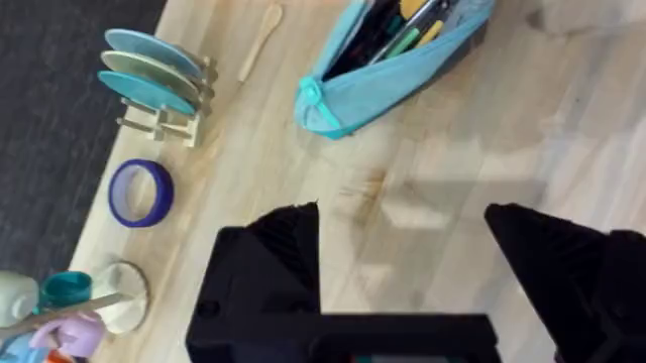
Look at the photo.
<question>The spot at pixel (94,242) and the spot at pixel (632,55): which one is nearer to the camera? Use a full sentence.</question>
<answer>Comparing how far the spot at pixel (94,242) and the spot at pixel (632,55) are from the camera, the nearer is the spot at pixel (632,55).</answer>
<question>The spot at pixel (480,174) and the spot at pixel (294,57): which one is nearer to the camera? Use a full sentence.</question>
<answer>Comparing how far the spot at pixel (480,174) and the spot at pixel (294,57) are from the camera, the nearer is the spot at pixel (480,174).</answer>
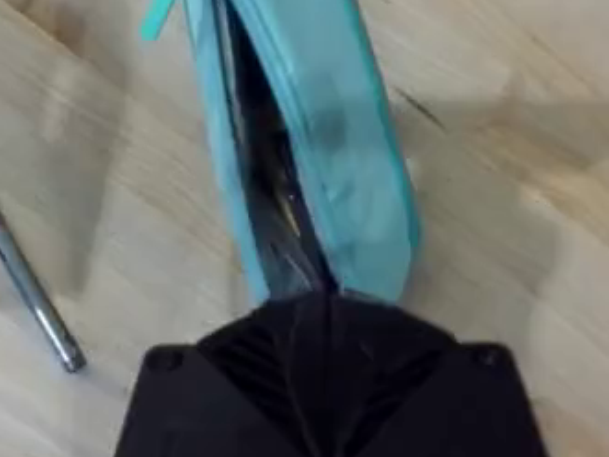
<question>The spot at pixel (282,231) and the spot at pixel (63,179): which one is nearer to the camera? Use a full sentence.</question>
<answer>Comparing how far the spot at pixel (282,231) and the spot at pixel (63,179) are from the camera, the nearer is the spot at pixel (282,231).</answer>
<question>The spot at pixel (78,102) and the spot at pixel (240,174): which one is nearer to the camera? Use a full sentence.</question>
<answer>Comparing how far the spot at pixel (78,102) and the spot at pixel (240,174) are from the camera, the nearer is the spot at pixel (240,174).</answer>
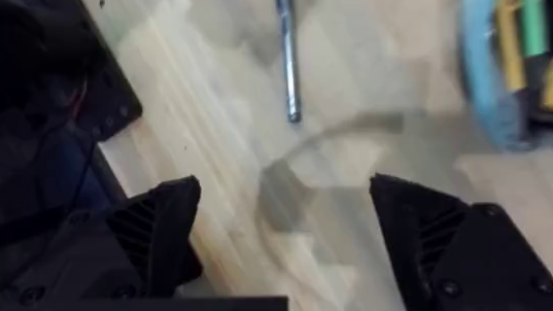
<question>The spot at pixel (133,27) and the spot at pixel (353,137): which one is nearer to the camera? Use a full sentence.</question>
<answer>Comparing how far the spot at pixel (133,27) and the spot at pixel (353,137) are from the camera, the nearer is the spot at pixel (353,137).</answer>
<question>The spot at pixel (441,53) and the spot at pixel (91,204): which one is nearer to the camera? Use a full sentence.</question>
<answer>Comparing how far the spot at pixel (441,53) and the spot at pixel (91,204) are from the camera, the nearer is the spot at pixel (441,53).</answer>
